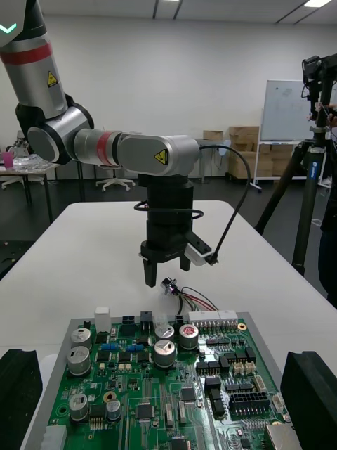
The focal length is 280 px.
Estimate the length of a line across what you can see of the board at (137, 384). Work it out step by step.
True size ≈ 16.9 cm
Edge pixels: (60, 384), (274, 384)
Size in pixels = 274 − 60 = 214 px
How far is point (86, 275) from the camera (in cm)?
65.5
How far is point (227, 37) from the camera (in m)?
4.951
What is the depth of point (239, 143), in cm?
533.4
